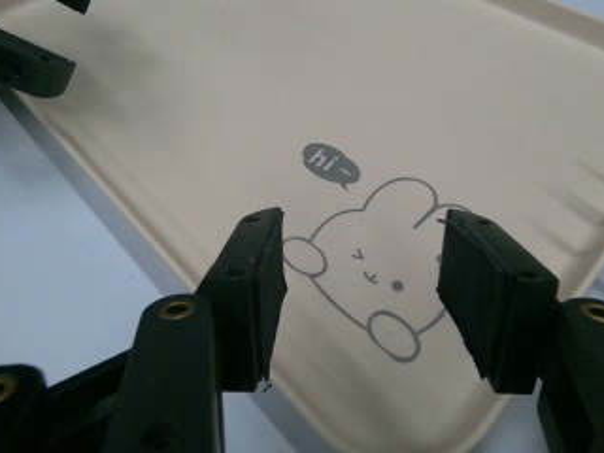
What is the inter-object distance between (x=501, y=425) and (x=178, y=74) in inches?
9.05

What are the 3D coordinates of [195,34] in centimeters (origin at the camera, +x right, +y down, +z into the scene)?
(-6.6, -11.9, 25.8)

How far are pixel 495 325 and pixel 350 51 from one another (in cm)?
20.3

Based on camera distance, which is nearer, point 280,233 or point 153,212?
point 280,233

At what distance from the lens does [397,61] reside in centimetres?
23.1

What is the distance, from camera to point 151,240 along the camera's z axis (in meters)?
0.164

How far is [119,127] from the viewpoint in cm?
21.7

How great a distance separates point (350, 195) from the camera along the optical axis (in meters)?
0.182

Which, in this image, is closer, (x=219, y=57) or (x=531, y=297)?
(x=531, y=297)

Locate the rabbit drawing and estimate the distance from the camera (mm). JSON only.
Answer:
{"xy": [372, 274], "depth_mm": 160}

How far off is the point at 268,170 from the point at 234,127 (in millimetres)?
35

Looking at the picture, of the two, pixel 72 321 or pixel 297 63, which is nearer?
pixel 72 321

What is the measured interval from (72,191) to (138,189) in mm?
33

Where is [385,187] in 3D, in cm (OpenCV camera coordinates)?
(3.8, -1.7, 18.3)

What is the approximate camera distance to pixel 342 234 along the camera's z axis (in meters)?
0.171

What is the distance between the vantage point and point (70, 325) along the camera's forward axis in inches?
6.36

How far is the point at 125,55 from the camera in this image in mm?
250

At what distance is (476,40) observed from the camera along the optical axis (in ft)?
0.777
